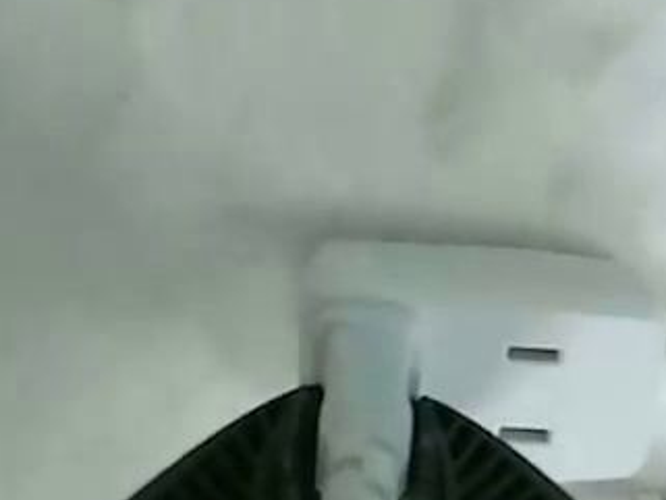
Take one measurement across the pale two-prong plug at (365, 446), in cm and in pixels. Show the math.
Physical span ≈ 1.2 cm
Edges: (317, 446), (408, 447)
Span in pixels = √((408 - 317)² + (447 - 446)²) = 91 px
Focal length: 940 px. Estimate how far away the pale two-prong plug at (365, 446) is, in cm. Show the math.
Distance from the camera = focal length × physical span / span in pixels = 940 × 1.2 / 91 = 12.4 cm
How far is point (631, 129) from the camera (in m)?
0.140
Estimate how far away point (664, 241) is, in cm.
14.8
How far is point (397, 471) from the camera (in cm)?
12.2
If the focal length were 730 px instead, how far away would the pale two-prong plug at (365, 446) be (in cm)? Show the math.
Distance from the camera = focal length × physical span / span in pixels = 730 × 1.2 / 91 = 9.6 cm
